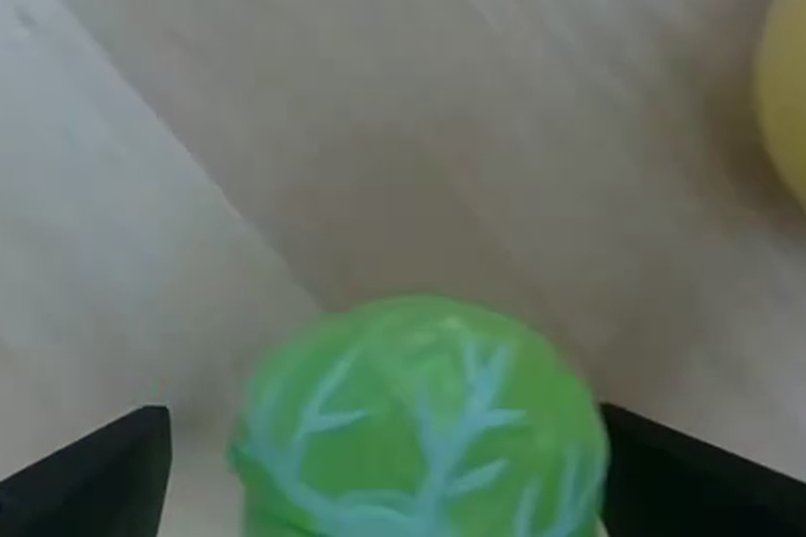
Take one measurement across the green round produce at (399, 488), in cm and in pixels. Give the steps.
Actual span ~ 4.4 cm
Endpoints: (243, 488), (604, 488)
Span in pixels = 604 - 243 = 361 px
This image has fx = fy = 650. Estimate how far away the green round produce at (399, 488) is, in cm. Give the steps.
Distance from the camera = focal length * actual span / span in pixels = 650 * 4.4 / 361 = 7.9 cm
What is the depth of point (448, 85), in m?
0.10
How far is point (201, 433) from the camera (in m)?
0.11
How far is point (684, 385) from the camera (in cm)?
10.5
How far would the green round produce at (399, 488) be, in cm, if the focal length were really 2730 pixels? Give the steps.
Distance from the camera = focal length * actual span / span in pixels = 2730 * 4.4 / 361 = 33.3 cm
